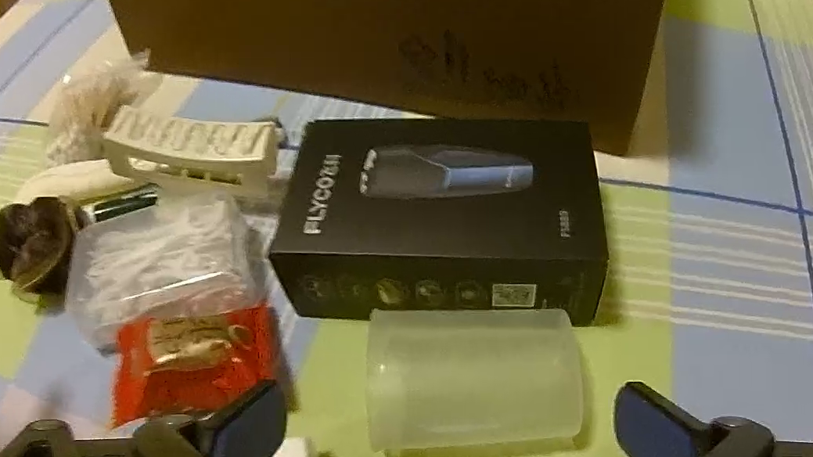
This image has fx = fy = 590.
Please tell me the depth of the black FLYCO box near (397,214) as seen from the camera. 220 millimeters
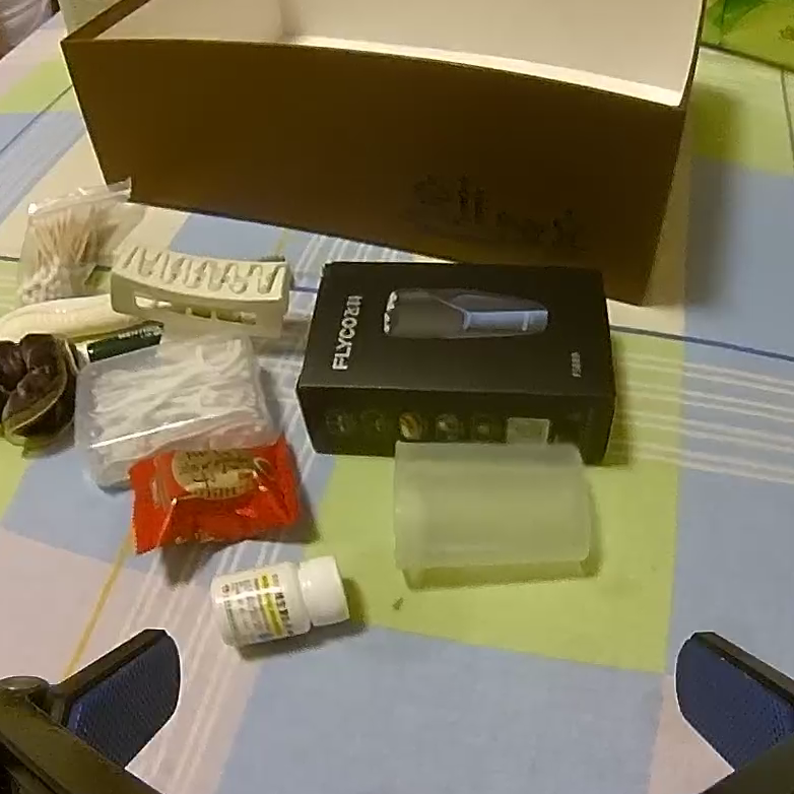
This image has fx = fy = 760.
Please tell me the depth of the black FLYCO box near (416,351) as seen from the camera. 304 millimeters
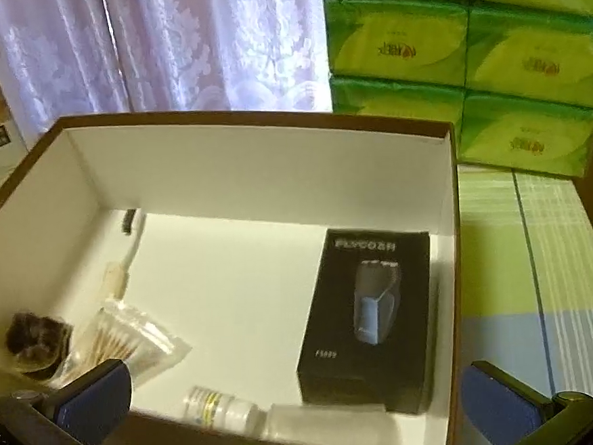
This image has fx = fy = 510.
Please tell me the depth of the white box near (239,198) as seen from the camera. 440 millimeters
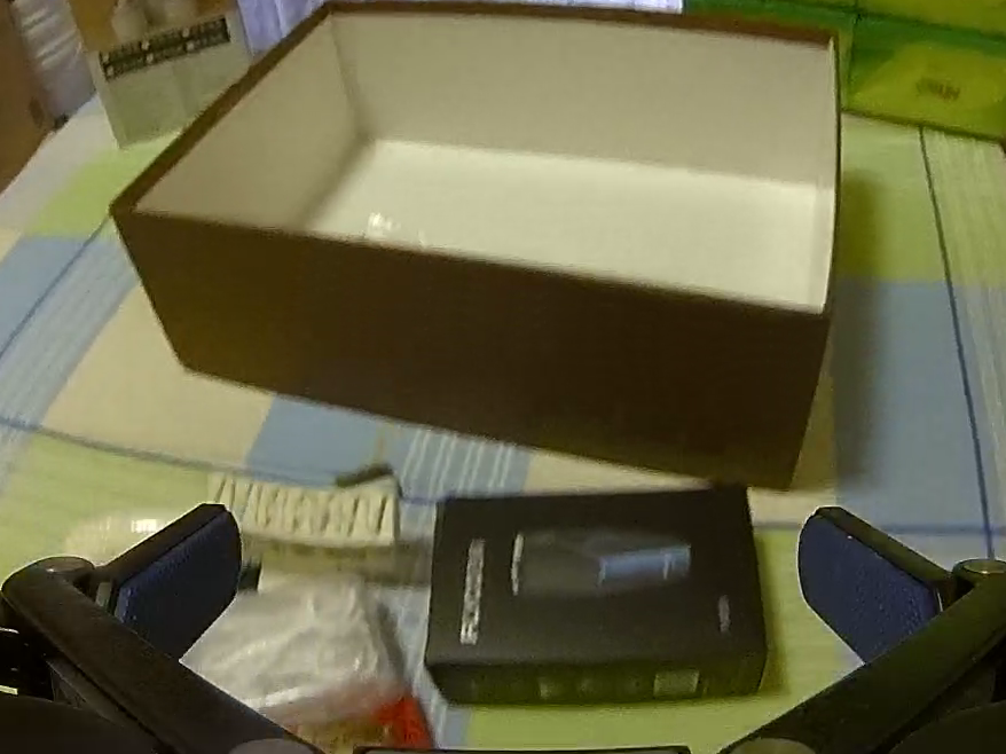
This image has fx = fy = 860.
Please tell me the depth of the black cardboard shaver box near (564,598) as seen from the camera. 307 millimeters
